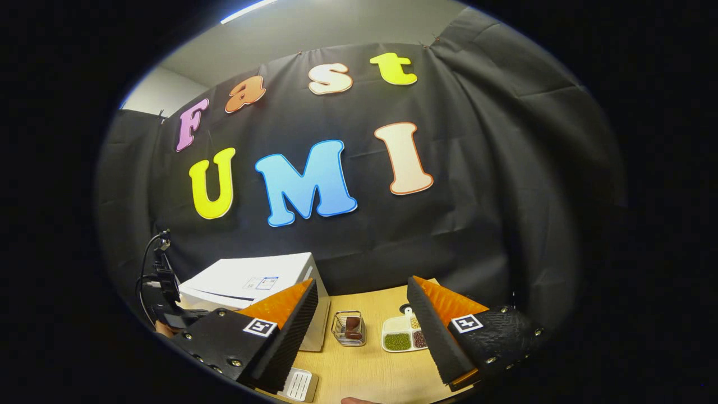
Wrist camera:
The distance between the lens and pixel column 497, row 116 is 447 mm.
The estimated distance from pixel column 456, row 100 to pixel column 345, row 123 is 512 mm.
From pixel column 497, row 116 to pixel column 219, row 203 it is 1197 mm.
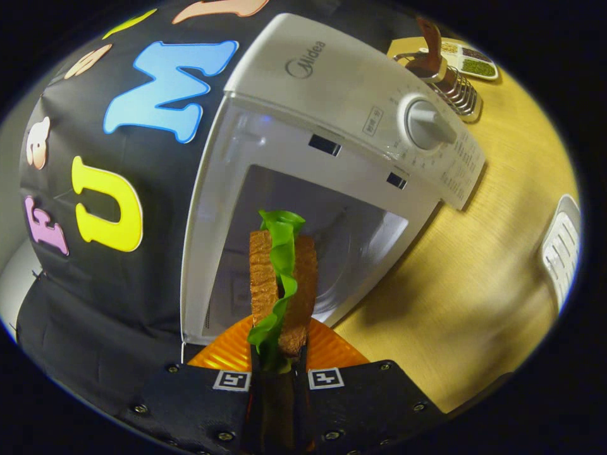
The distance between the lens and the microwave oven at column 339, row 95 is 80 mm.
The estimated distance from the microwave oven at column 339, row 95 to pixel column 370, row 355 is 348 mm.
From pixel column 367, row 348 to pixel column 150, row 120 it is 680 mm.
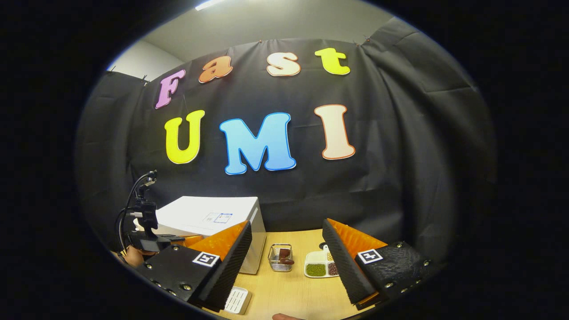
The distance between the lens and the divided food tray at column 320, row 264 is 366 mm.
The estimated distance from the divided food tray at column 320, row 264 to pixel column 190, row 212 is 516 mm.
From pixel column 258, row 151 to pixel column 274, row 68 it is 547 mm.
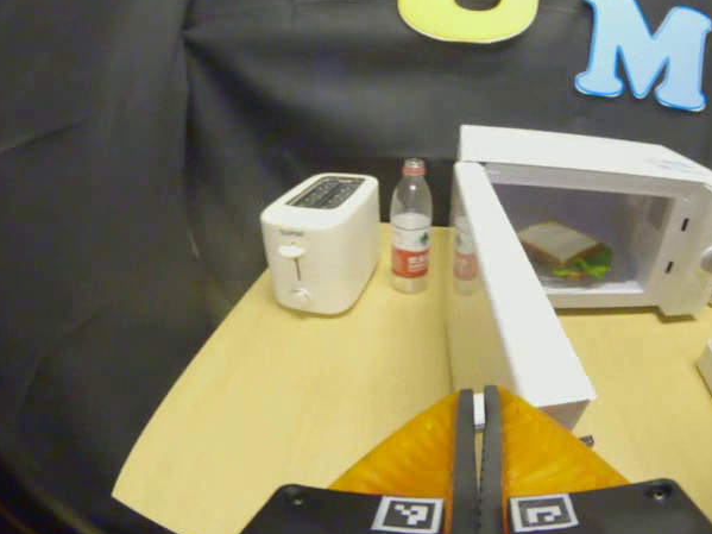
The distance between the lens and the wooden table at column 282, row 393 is 462 mm.
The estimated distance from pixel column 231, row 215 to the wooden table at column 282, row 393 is 659 mm.
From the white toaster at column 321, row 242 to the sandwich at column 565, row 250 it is 426 mm.
